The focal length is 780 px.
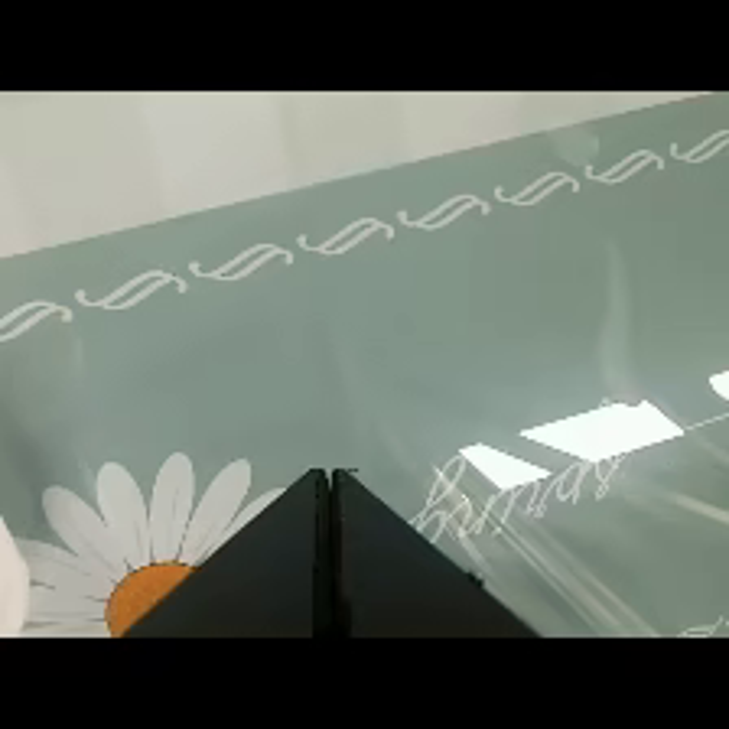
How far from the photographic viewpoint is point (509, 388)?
294 mm

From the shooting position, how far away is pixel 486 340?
28.3cm

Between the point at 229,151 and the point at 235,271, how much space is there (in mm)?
37

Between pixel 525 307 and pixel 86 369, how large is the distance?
0.154 meters

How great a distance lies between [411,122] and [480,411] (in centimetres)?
10.8

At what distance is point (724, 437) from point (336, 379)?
181mm

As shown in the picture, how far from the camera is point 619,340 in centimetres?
30.2

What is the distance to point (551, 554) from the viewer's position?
1.075ft

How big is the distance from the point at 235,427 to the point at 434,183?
4.12 inches

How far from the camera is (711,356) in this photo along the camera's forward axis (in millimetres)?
319

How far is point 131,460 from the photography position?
0.837 feet

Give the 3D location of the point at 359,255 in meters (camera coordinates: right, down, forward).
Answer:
(0.007, -0.040, 0.258)

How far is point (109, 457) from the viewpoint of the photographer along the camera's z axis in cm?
25.2

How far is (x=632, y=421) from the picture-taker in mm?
318

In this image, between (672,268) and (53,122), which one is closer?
(53,122)

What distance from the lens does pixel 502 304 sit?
281mm

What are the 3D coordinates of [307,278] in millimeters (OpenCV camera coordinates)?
(-11, -32, 255)

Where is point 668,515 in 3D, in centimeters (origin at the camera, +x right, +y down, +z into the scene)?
(14.4, 6.1, 34.2)
